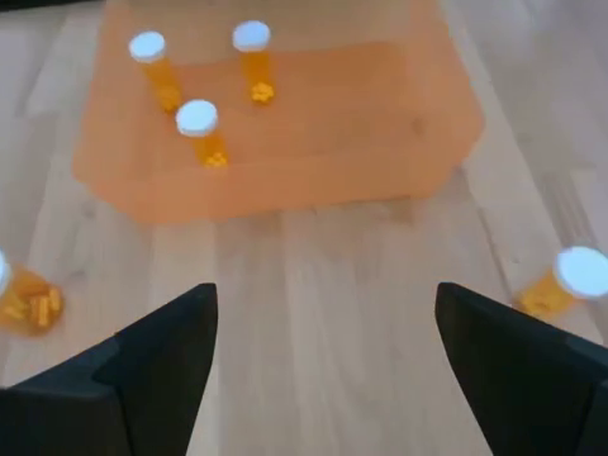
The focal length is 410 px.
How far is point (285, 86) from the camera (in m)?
0.35
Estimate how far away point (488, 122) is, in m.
0.32
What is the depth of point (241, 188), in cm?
26.5
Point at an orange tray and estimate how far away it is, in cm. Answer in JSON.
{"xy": [278, 120], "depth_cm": 33.9}
